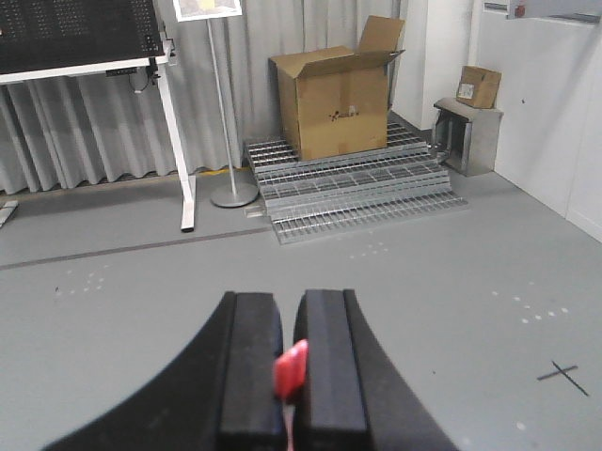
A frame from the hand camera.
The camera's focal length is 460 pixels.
The vector from the surface at 336,100 to the surface at 593,380 has a length of 1.55 metres.
The surface at 447,289 has a depth from the camera of 1.74 metres.
Measured from the camera, the closer of the surface at 336,100 and the surface at 521,241 is the surface at 521,241.
